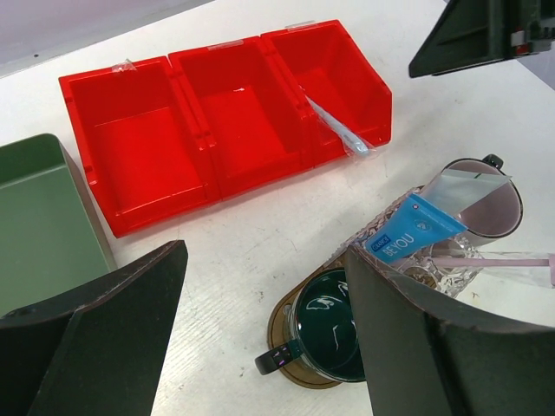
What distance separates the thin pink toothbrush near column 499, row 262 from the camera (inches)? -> 11.0
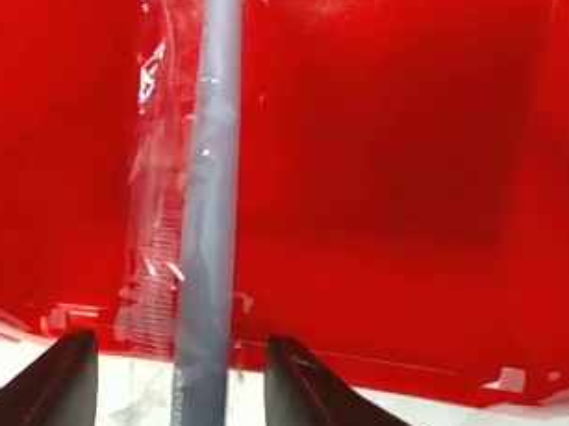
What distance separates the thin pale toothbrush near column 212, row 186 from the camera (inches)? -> 5.0
